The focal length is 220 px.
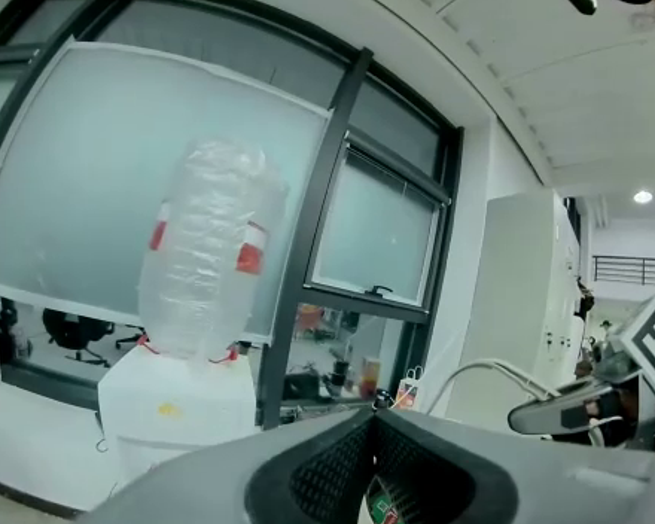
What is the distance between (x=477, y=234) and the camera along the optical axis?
47.33 inches

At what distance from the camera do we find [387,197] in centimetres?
132.1

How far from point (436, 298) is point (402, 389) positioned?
2.064ft

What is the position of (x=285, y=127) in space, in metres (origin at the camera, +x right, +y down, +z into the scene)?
(-0.228, -0.677, 1.092)

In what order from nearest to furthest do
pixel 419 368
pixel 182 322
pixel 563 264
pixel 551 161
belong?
pixel 182 322
pixel 563 264
pixel 419 368
pixel 551 161

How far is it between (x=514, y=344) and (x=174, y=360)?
4.259 feet

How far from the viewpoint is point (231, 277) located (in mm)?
435

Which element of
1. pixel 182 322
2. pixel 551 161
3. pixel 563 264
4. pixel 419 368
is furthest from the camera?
pixel 551 161

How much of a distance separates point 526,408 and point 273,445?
22.4cm

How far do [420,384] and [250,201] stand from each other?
1.207 meters

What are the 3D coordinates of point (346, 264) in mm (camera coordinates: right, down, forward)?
(97, 10, 1194)

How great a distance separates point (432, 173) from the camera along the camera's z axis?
1.582 m

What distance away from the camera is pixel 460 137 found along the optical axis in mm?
1533

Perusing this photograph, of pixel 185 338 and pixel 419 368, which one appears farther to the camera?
pixel 419 368

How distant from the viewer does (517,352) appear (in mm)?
773

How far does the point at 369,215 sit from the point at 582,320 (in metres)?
1.998

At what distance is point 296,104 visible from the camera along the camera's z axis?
111.9 centimetres

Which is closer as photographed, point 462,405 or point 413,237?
point 462,405

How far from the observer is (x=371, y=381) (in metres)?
1.433

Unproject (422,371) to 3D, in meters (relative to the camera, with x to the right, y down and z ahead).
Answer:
(0.605, 0.714, 1.260)

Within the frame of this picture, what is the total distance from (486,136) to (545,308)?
52.48 inches

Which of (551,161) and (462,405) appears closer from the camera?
(462,405)

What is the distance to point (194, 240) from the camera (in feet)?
1.286
